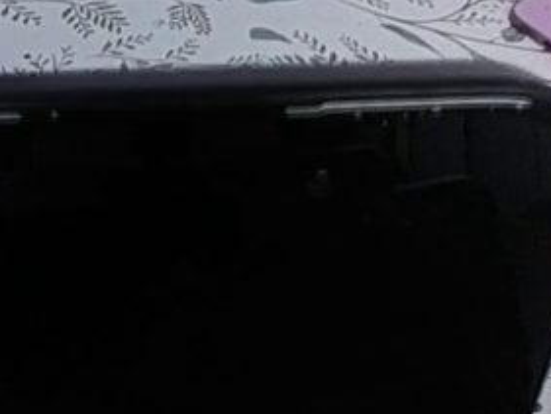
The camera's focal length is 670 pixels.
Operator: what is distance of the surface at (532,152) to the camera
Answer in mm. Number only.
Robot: 60
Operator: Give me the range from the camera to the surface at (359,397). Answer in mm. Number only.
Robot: 72
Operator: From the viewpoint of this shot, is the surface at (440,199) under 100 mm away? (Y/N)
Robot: Y
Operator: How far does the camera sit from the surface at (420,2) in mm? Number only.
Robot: 388
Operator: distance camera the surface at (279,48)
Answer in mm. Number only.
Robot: 345
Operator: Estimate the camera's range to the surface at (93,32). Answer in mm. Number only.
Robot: 335
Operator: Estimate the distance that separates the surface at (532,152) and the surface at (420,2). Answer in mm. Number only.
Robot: 355
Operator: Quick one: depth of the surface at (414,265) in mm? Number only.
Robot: 64
